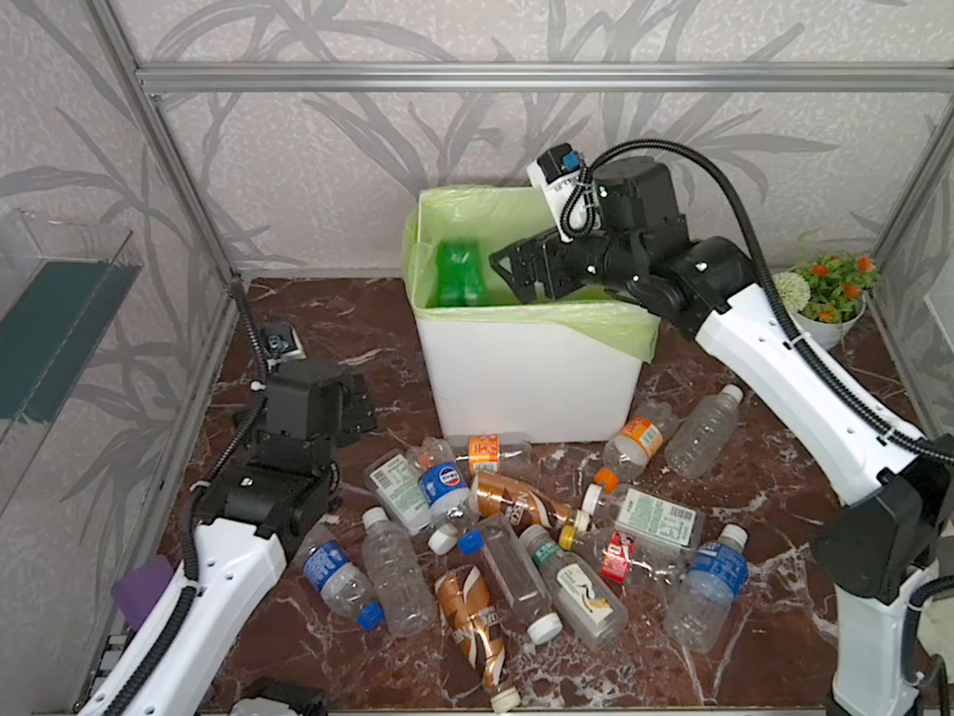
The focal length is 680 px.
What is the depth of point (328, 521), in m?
0.937
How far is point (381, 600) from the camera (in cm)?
82.2
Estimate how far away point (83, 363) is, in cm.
70.4
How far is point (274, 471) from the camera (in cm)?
56.9
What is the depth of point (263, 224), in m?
1.196
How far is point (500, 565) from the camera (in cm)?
83.8
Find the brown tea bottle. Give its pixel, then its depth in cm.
(494, 491), 89.8 cm
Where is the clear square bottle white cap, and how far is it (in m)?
(518, 571), 0.816 m
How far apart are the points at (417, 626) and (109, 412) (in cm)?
51.3
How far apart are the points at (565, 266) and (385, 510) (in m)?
0.438
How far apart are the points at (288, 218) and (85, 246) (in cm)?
34.9
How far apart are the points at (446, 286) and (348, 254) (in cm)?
41.2
